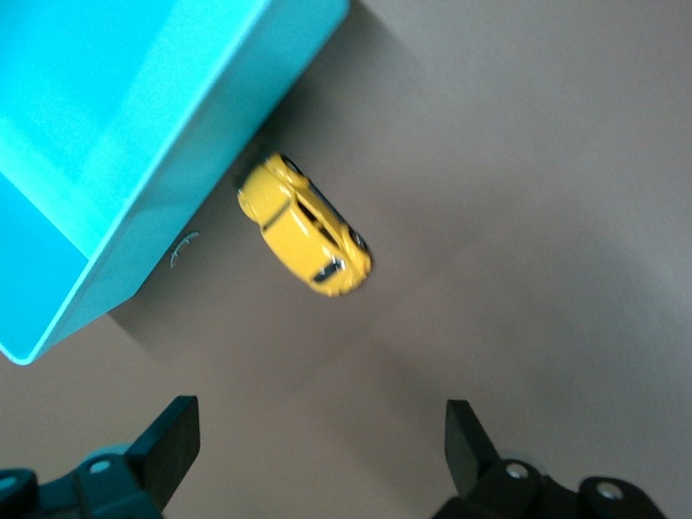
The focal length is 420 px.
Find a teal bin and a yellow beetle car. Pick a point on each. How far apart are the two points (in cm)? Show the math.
Teal bin: at (133, 102), depth ~ 31.7 cm
Yellow beetle car: at (304, 229), depth ~ 27.6 cm
Gap across the image ~ 16.9 cm
Depth gap = 31.7 - 27.6 = 4.1 cm
Distance = sqrt(gap across the image**2 + depth gap**2) = sqrt(16.9**2 + 4.1**2) = 17.4 cm
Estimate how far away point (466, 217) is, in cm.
28.0
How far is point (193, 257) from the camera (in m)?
0.345
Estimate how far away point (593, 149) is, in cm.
24.9
